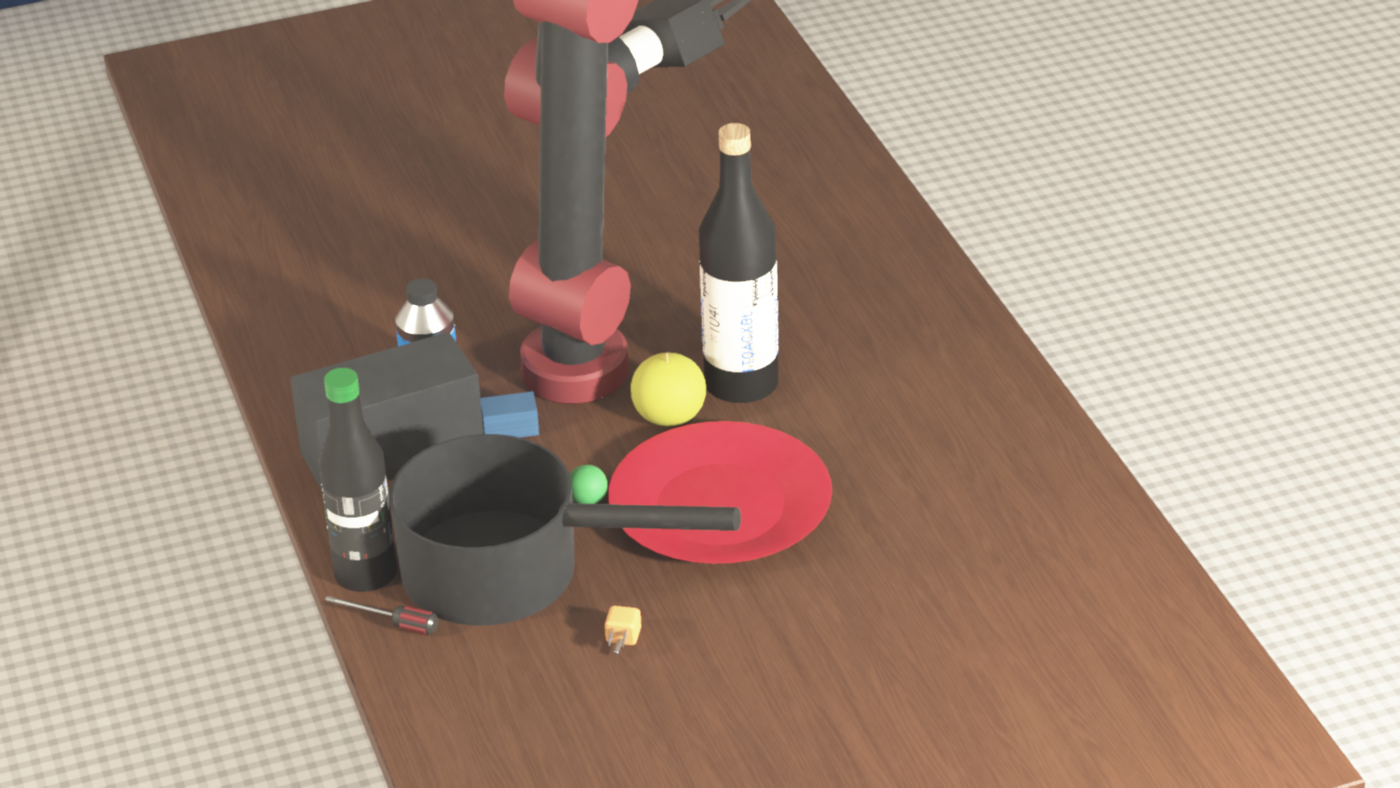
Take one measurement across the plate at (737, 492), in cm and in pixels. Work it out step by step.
Real size ≈ 21.5 cm
Opposite edges: (609, 492), (831, 492)
Size in the image = 831 - 609 = 222 px
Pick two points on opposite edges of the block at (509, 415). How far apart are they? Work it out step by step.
Real size ≈ 5.4 cm
Opposite edges: (482, 419), (536, 413)
Size in the image = √((536 - 482)² + (419 - 413)²) = 54 px
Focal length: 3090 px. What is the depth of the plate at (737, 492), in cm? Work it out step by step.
Distance from the camera = focal length · real size / size in the image = 3090 · 21.5 / 222 = 299.3 cm
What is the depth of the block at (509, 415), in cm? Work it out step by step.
Distance from the camera = focal length · real size / size in the image = 3090 · 5.4 / 54 = 309.0 cm
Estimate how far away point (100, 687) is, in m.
4.00
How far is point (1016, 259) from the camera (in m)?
4.69
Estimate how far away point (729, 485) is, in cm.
301.4
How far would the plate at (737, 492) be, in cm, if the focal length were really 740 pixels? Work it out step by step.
Distance from the camera = focal length · real size / size in the image = 740 · 21.5 / 222 = 71.7 cm
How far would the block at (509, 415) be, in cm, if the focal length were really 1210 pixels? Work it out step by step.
Distance from the camera = focal length · real size / size in the image = 1210 · 5.4 / 54 = 121.0 cm
